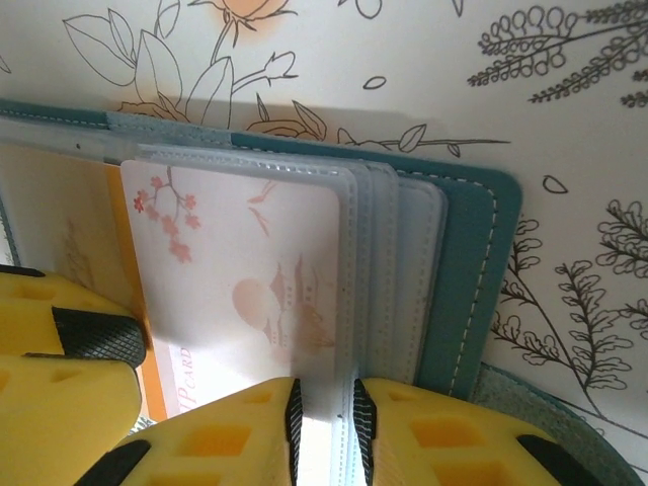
Of pixel (49, 108) and pixel (595, 391), the camera is farther from pixel (49, 108).
The range from the camera to pixel (37, 68) is 11.1 cm.
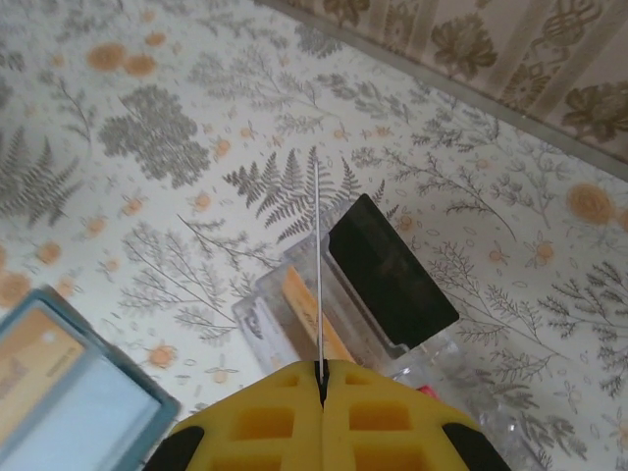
The range from the camera to pixel (441, 140) is 36.2 cm.
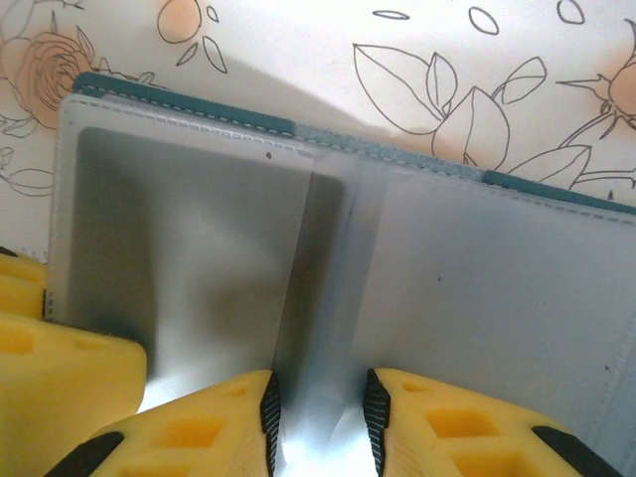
The range from the camera to pixel (424, 138) is 8.4 cm.
